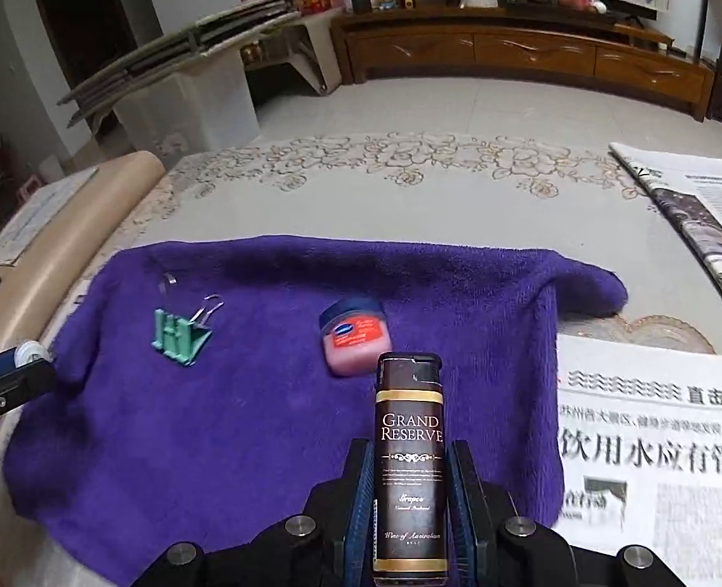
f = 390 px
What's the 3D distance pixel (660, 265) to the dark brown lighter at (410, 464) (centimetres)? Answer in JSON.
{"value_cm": 22.9}
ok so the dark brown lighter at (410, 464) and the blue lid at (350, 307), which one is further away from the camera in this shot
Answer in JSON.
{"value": "blue lid"}
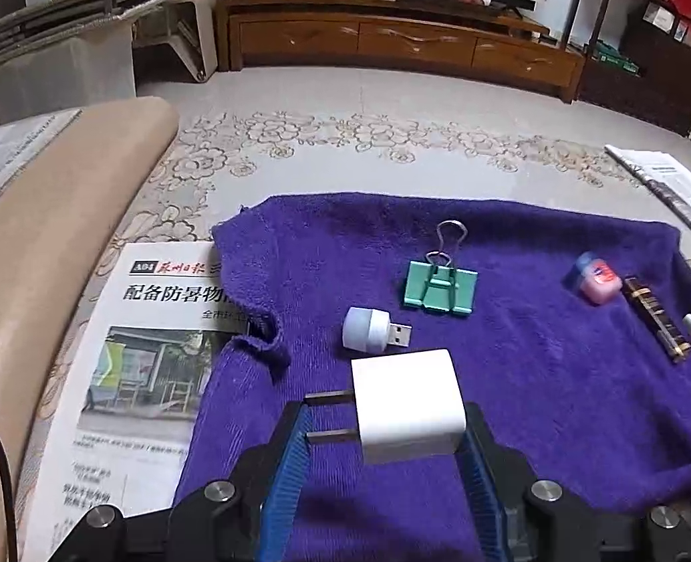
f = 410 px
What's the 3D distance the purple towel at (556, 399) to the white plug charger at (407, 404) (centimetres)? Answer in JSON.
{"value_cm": 14.9}
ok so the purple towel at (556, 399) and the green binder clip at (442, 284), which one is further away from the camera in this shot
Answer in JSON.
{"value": "green binder clip"}
